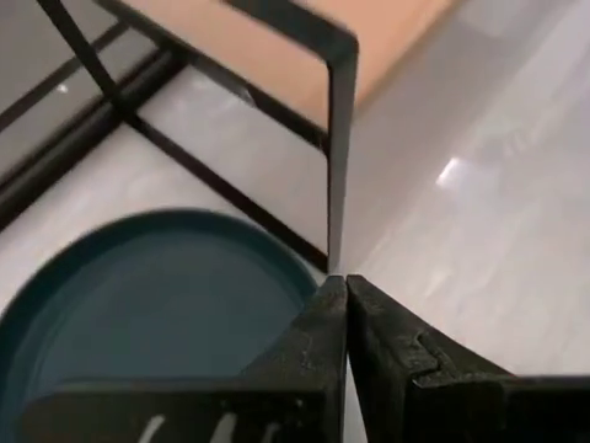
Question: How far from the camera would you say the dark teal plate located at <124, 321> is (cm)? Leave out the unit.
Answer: 25.1

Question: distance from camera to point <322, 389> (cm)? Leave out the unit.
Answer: 3.5

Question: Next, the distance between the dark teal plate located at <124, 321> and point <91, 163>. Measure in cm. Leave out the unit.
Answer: 12.0

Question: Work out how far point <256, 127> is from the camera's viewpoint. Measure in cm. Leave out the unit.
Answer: 29.4

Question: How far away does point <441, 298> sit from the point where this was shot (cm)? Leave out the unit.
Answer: 24.0

